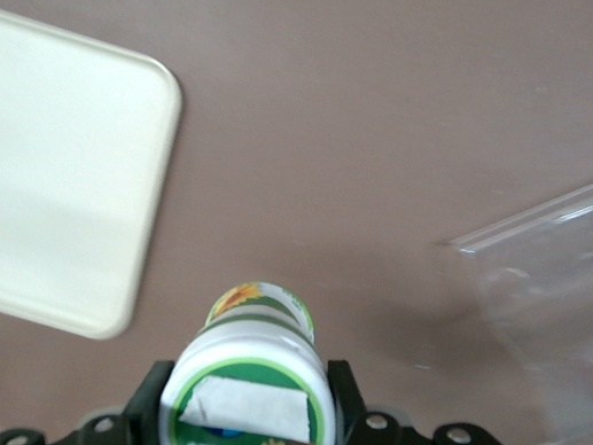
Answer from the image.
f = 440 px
Q: What distance is the green gum from the camera at? Round it. Not visible? Then just say "can't see it".
A: 13 cm.
Q: Estimate the camera's range to the point at (x=29, y=271). Round it.
A: 42 cm.
Q: The point at (x=341, y=265) is how far from the camera? Round it.
A: 42 cm.
